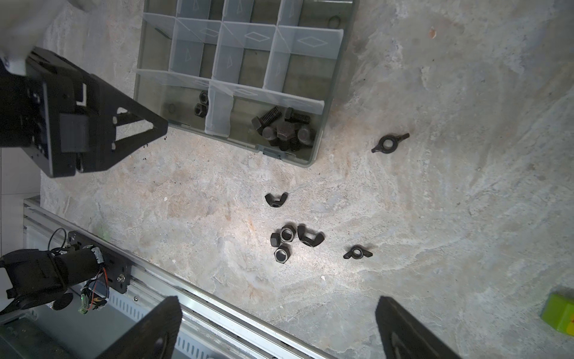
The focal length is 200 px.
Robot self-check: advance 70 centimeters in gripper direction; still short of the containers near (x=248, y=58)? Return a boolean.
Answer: False
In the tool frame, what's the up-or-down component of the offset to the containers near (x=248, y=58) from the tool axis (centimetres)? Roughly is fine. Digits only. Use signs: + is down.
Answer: -12
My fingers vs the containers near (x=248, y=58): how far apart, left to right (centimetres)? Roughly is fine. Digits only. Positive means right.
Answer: -5
